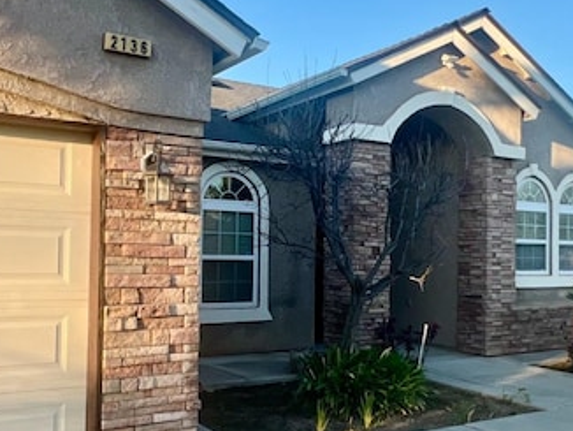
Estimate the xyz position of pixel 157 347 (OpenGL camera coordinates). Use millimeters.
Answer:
(-1131, -1159, -5580)

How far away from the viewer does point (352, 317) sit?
8785 millimetres

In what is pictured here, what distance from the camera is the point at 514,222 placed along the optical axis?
12.5 m

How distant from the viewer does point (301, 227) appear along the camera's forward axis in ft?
41.0

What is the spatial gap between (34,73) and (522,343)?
416 inches

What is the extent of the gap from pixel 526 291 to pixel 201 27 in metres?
9.76

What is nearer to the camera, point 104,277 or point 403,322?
point 104,277

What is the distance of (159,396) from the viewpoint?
18.3 feet

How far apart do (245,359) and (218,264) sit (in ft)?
5.75

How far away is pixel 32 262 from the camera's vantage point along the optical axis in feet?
17.4

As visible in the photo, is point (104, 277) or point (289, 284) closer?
point (104, 277)

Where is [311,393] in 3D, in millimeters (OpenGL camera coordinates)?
(319, -2219, -7888)

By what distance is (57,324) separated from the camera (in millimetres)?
5375

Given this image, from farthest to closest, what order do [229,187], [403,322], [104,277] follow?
[403,322]
[229,187]
[104,277]

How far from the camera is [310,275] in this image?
1254cm

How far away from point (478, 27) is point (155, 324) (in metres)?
9.90

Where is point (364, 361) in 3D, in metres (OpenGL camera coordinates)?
(0.99, -1.86, -8.03)

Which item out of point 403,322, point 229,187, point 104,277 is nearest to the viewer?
point 104,277

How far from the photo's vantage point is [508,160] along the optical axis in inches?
491

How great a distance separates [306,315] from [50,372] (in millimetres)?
7559

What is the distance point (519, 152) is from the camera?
12468mm

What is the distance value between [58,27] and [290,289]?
25.7 ft

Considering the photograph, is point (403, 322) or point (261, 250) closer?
point (261, 250)
